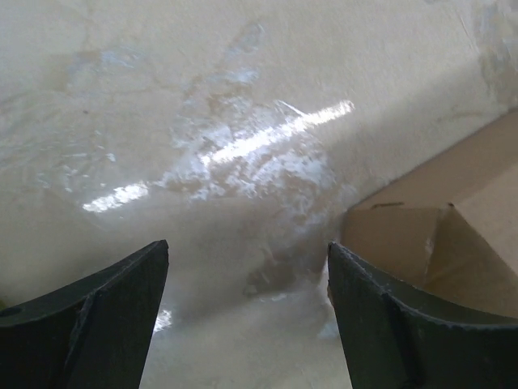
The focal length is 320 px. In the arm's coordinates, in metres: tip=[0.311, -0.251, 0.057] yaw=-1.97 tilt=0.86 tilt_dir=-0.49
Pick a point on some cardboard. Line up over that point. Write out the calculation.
Cardboard: pixel (439, 228)
Spot straight below the gripper: (242, 238)
Offset right in the image ≈ 0.067 m
Offset up in the image ≈ 0.013 m
Image right, in the arm's axes = (cos(yaw), sin(yaw)) = (cos(-1.97), sin(-1.97)) = (-0.389, -0.921)
Image up, in the arm's axes = (-sin(yaw), cos(yaw)) = (0.921, -0.389)
Move = offset right · image right + offset up · image up = 0.067 · (-0.389, -0.921) + 0.013 · (0.921, -0.389) = (-0.014, -0.067) m
New position = tip + move = (0.311, -0.251) + (-0.014, -0.067) = (0.297, -0.318) m
Length of the move = √((-0.014)² + (-0.067)²) = 0.068 m
Lined up before the move (within 0.02 m)? 0.068 ≥ 0.02, so no
